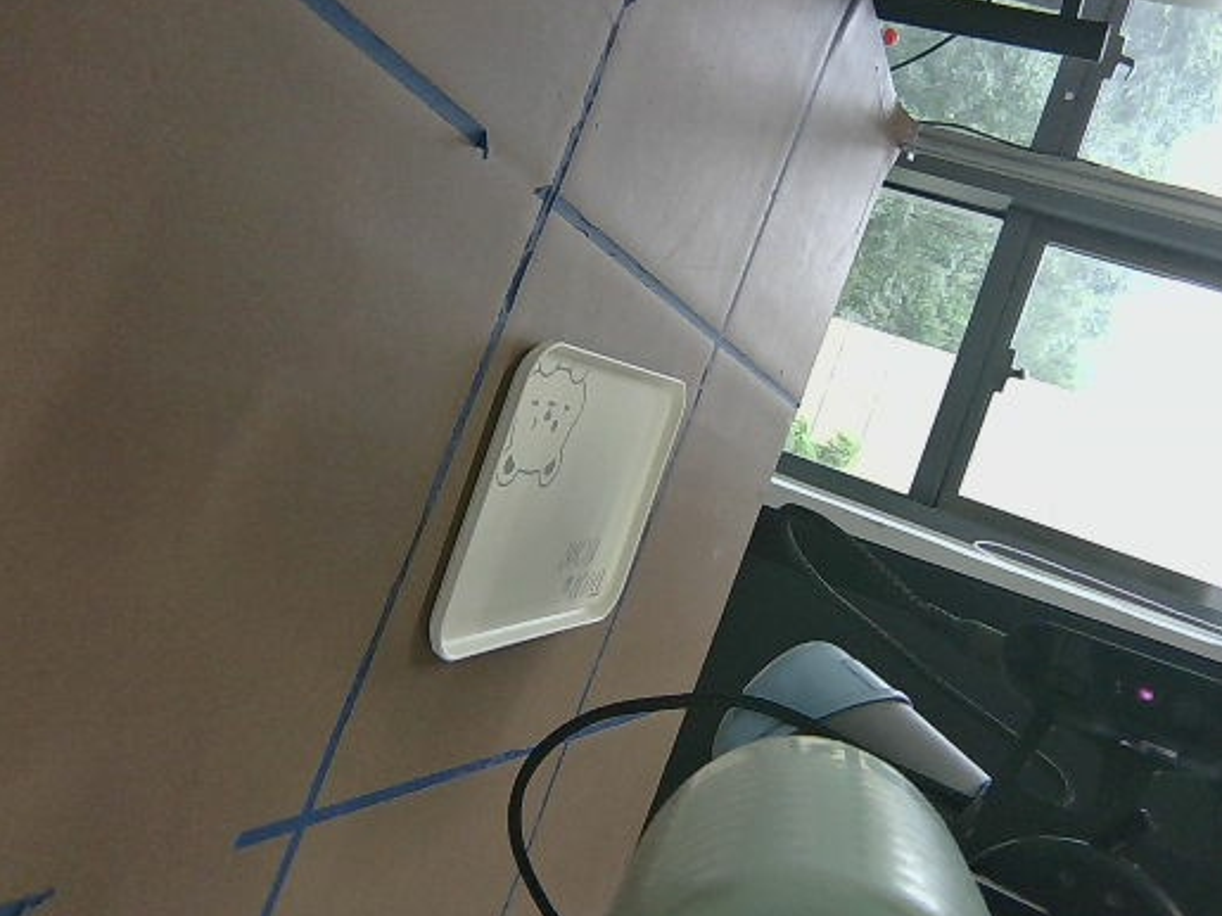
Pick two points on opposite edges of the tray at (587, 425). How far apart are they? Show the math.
Actual span: about 22.3 cm
Edge pixels: (514, 642), (610, 359)
Span in pixels = sqrt((610 - 514)^2 + (642 - 359)^2) = 299 px
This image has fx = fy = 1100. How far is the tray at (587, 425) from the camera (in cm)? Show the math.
Depth = focal length * actual span / span in pixels = 1100 * 22.3 / 299 = 82.0 cm
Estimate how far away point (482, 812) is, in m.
0.89
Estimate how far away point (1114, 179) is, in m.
1.40
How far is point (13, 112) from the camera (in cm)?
34.9
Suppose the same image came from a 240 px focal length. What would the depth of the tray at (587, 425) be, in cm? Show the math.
Depth = focal length * actual span / span in pixels = 240 * 22.3 / 299 = 17.9 cm
